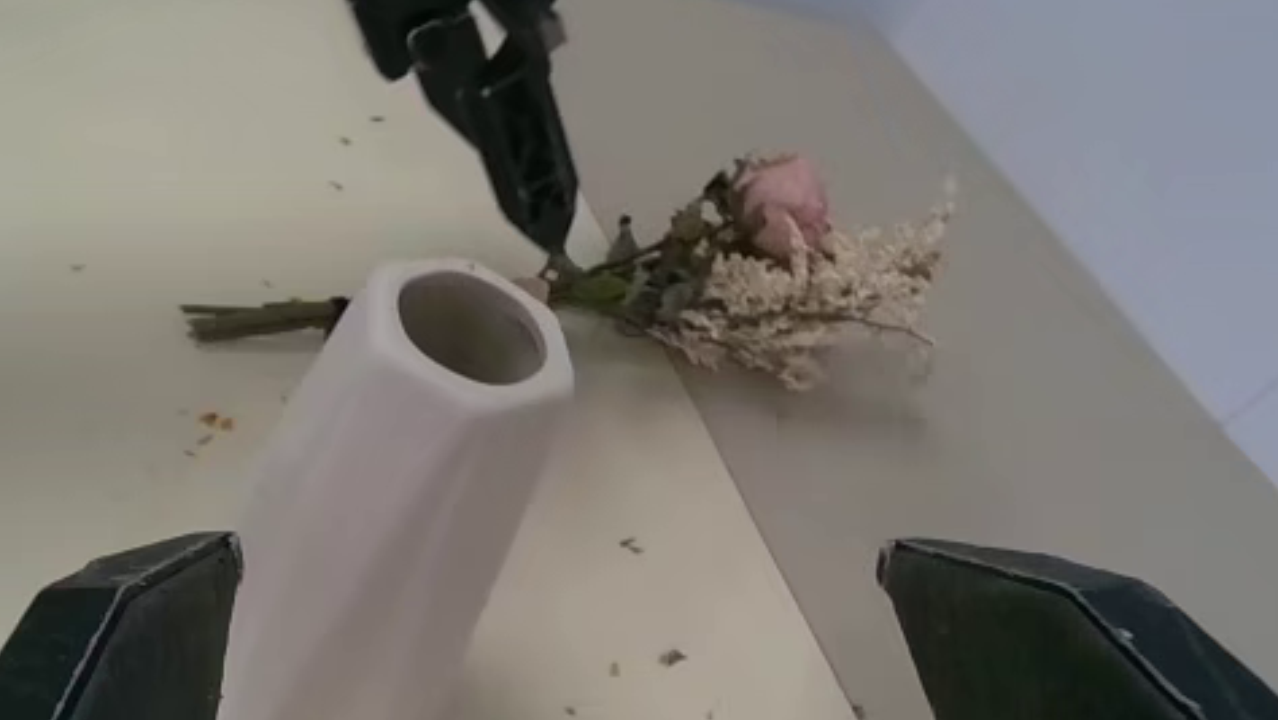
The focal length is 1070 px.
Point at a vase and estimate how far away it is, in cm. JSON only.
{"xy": [397, 473], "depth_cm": 20.0}
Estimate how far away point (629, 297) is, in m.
0.440
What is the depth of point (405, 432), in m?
0.196
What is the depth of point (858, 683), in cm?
39.3
